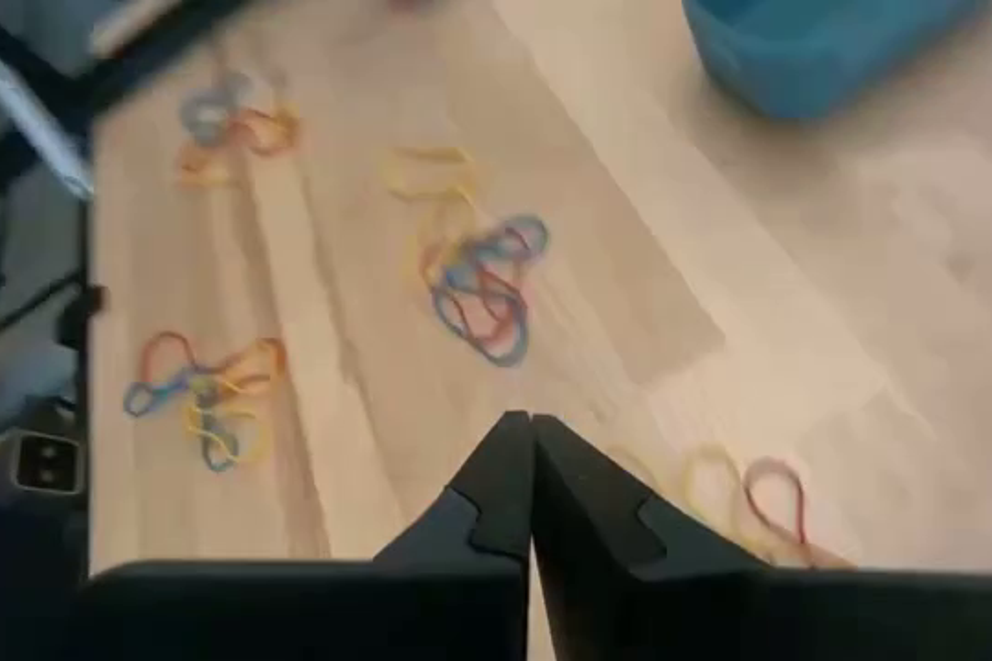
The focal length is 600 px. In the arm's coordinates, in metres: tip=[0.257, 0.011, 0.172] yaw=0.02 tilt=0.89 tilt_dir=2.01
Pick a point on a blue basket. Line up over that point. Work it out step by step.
Blue basket: at (792, 52)
Where the gripper would land: (695, 533)
Gap right in the image ≈ 0.077 m
Gap up in the image ≈ 0.192 m
Image right, in the arm's axes = (cos(yaw), sin(yaw)) = (cos(0.02), sin(0.02)) = (1.000, 0.020)
Image up, in the arm's axes = (-sin(yaw), cos(yaw)) = (-0.020, 1.000)
Move = gap right × image right + gap up × image up = 0.077 × (1.000, 0.020) + 0.192 × (-0.020, 1.000) = (0.073, 0.194) m
Target = tip + move = (0.257, 0.011) + (0.073, 0.194) = (0.330, 0.205) m
Length of the move = √(0.073² + 0.194²) = 0.207 m
Already lined up (within 0.02 m)? 0.207 ≥ 0.02, so no
